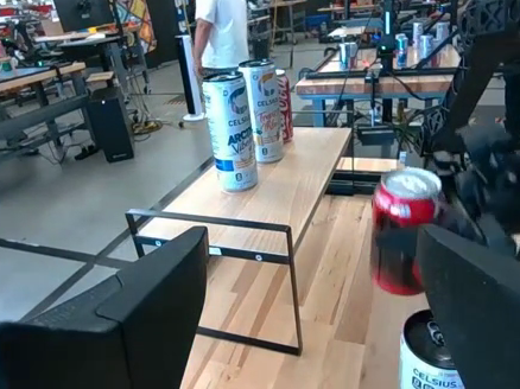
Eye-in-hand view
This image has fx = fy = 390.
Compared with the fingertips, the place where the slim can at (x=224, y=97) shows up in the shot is higher.
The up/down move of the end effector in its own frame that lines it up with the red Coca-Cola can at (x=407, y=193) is 7.6 centimetres down.
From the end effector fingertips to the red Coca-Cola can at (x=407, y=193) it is 26.1 centimetres.
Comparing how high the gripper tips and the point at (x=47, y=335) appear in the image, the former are higher.
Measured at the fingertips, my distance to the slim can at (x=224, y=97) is 39.7 centimetres.
